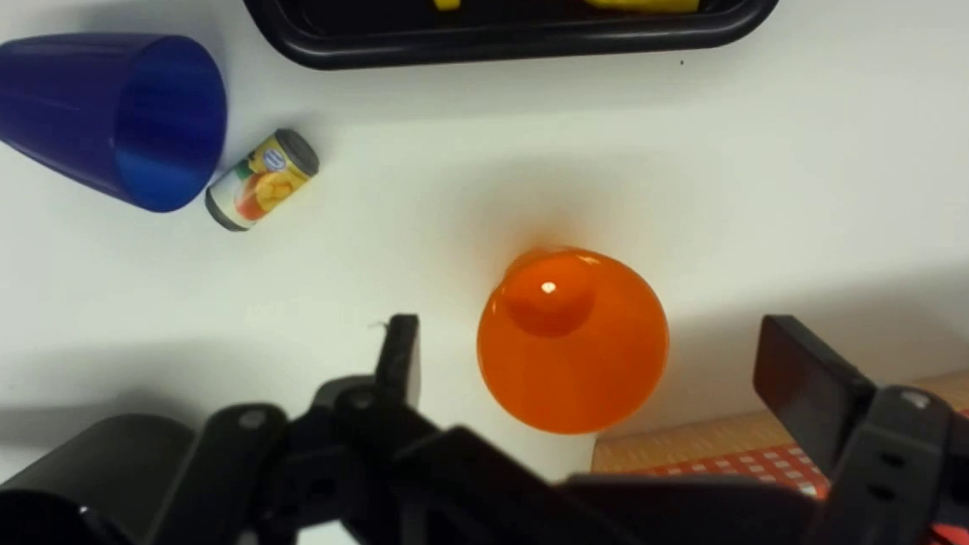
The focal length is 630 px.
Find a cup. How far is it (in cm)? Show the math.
Pixel: (573, 356)
Edge pixels: (540, 430), (605, 256)
Span in the image = √((605 − 540)² + (430 − 256)²) = 186 px
Physical span ≈ 8.1 cm
Distance from the camera = focal length × physical span ÷ span in the image = 630 × 8.1 ÷ 186 = 27.4 cm
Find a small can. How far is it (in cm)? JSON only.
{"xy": [261, 178], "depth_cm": 29.5}
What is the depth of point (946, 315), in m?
0.33
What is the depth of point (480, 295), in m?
0.33
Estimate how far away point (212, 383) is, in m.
0.35
